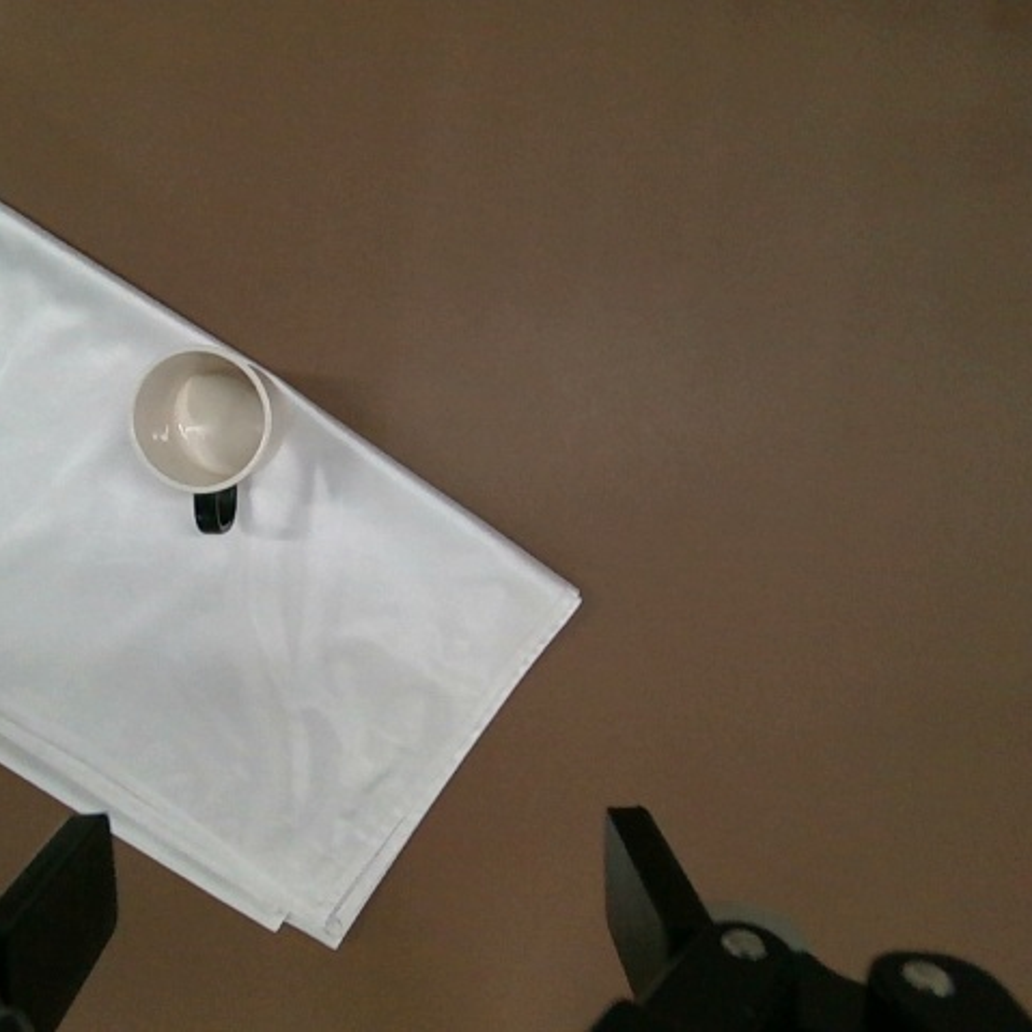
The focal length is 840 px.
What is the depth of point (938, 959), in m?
0.098
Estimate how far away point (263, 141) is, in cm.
61.0
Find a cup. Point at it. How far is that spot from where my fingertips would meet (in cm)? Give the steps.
Where the fingertips would meet: at (361, 822), depth ≈ 16.4 cm
Cup: at (203, 408), depth ≈ 62.0 cm
Ahead = object depth - fingertip depth = 62.0 - 16.4 = 45.6 cm
Right of the fingertips ≈ -14.8 cm
Down from the fingertips ≈ -14.2 cm
Straight-line distance = sqrt(ahead^2 + right^2 + down^2) = sqrt(45.6^2 + (-14.8)^2 + (-14.2)^2) = 50.0 cm
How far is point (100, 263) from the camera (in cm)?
61.5
